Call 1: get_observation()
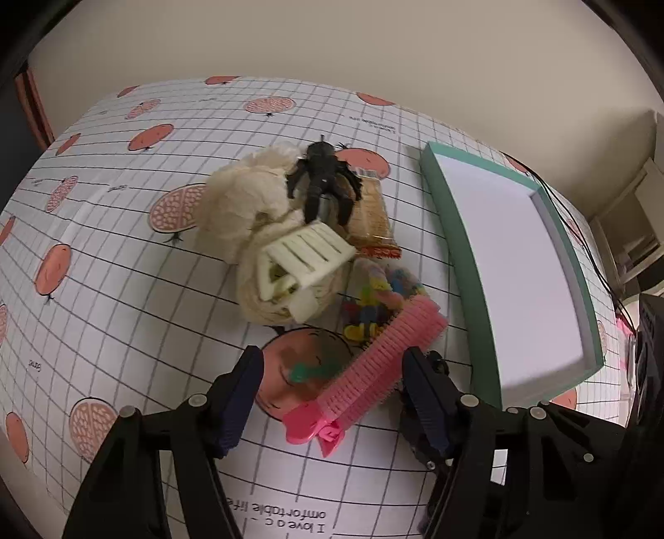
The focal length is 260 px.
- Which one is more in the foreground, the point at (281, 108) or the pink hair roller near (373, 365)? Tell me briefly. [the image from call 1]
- The pink hair roller near (373, 365), it seems.
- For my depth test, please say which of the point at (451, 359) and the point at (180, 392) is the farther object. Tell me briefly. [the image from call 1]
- the point at (451, 359)
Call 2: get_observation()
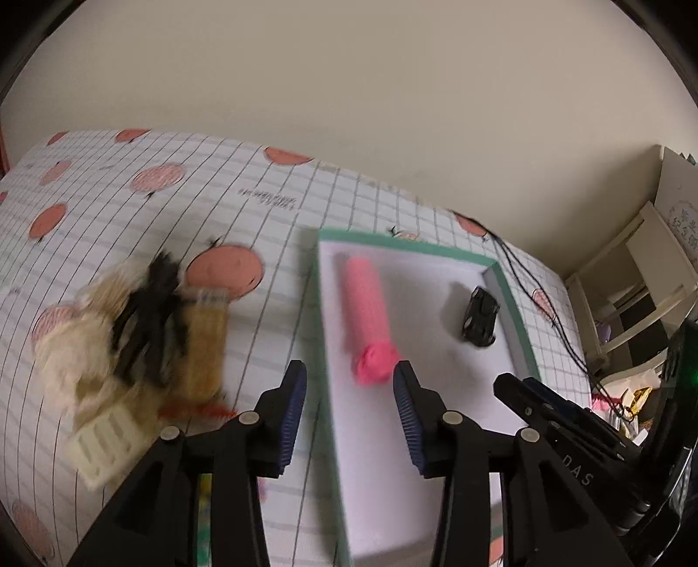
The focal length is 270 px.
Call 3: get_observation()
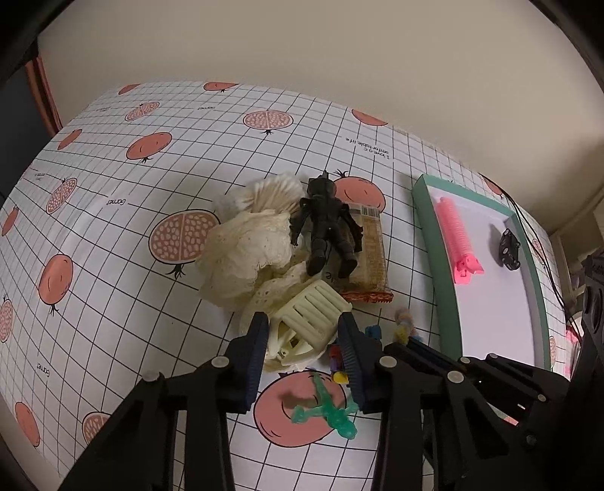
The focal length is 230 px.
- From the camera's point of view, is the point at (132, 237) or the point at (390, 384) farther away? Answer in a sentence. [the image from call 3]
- That's the point at (132, 237).
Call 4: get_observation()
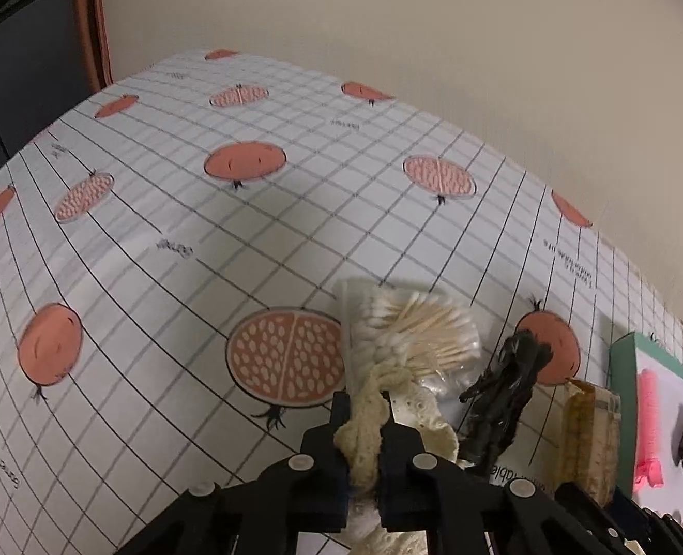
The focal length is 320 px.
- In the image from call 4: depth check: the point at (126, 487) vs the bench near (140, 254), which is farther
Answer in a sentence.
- It would be the bench near (140, 254).
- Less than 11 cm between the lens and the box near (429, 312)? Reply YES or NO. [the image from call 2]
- NO.
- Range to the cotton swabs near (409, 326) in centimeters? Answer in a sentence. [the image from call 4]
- That's 15 cm.
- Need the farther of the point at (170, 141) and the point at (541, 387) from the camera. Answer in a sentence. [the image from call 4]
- The farther one is the point at (170, 141).
